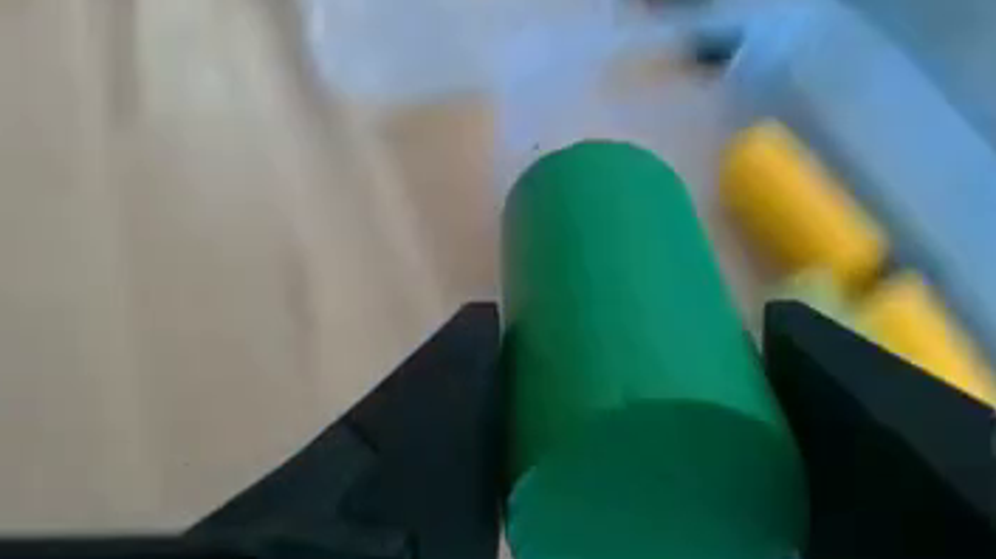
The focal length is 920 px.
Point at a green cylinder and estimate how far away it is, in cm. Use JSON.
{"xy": [630, 391], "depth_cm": 7.9}
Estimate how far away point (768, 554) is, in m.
0.09
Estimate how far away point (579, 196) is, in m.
0.11
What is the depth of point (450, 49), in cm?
38.3
